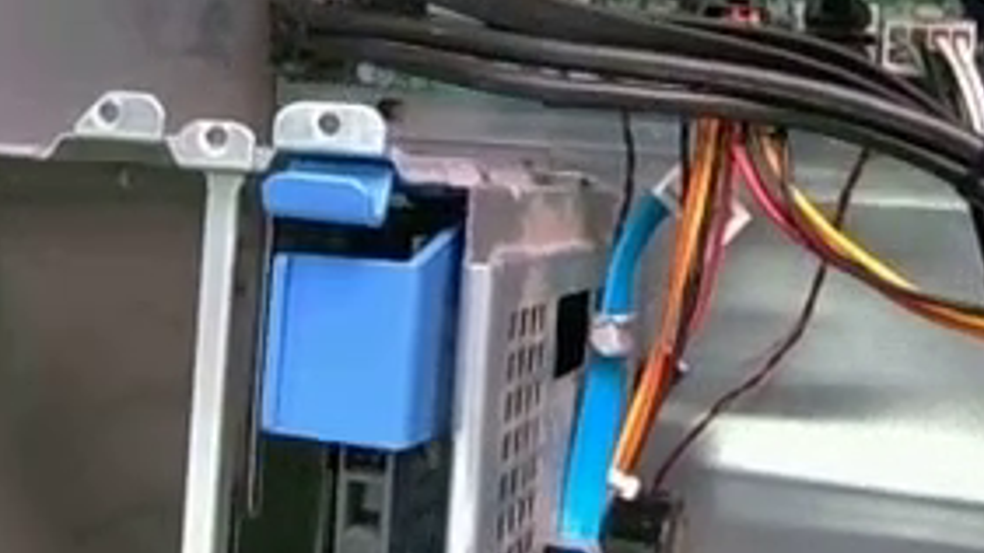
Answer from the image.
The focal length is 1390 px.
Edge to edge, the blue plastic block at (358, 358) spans 0.027m.
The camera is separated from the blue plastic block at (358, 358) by 0.196m.
